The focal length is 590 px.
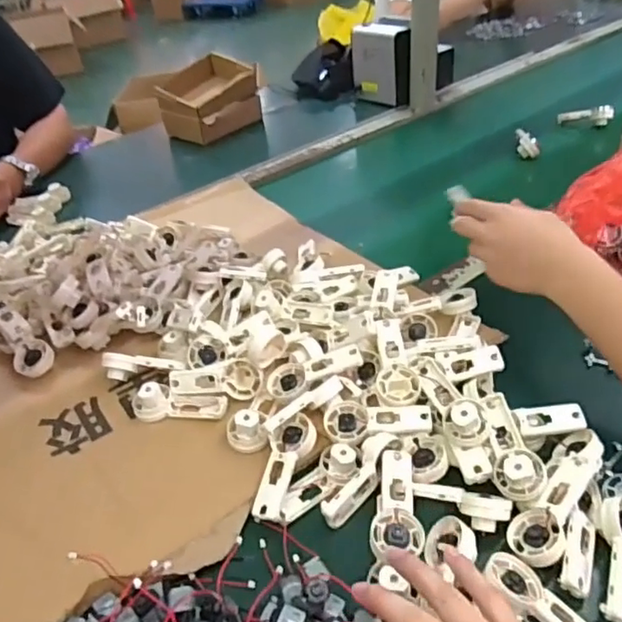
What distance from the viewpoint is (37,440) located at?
0.571 metres

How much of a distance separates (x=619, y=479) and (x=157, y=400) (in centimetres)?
41.8

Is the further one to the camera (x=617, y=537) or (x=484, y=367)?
(x=484, y=367)

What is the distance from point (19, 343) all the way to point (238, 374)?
25.5 centimetres

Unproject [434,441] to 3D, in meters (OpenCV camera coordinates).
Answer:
(0.107, 0.113, 0.514)

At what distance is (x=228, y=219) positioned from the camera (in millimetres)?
906

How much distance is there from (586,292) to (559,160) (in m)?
0.603

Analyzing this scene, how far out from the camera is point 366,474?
1.621 feet

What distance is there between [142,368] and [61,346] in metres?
0.111

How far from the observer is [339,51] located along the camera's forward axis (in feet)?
4.659

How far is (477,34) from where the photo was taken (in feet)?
5.269

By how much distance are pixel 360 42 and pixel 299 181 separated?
37.2 cm

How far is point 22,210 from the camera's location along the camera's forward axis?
105.0 cm

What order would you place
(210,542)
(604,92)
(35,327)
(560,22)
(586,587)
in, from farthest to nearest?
(560,22), (604,92), (35,327), (210,542), (586,587)

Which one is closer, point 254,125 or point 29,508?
point 29,508

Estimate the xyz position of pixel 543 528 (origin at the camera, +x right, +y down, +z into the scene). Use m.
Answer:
(0.175, 0.163, 0.444)

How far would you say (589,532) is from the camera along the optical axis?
17.57 inches

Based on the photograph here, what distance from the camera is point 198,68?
4.182 feet

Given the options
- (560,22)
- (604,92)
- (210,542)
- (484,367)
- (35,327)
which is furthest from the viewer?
(560,22)

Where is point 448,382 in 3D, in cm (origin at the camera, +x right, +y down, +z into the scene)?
(12.5, 6.5, 53.7)

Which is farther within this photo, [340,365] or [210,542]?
[340,365]

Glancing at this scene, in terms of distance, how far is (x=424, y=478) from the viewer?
1.611 ft

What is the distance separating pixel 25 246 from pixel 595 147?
971mm
